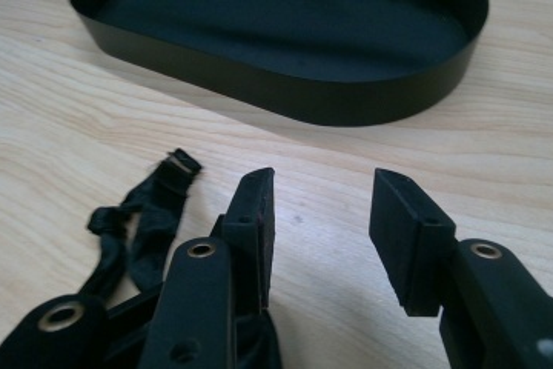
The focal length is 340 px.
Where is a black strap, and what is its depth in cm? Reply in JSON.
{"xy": [154, 199], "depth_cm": 15.5}
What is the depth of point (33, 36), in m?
0.267
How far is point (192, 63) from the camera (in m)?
0.193
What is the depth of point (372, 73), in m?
0.199
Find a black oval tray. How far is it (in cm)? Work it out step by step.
Location: (334, 62)
Endpoints: (131, 63), (467, 63)
Span in the image = 467 - 131 = 336 px
Physical span ~ 21.0 cm
Depth = focal length * physical span / span in the image = 340 * 21.0 / 336 = 21.2 cm
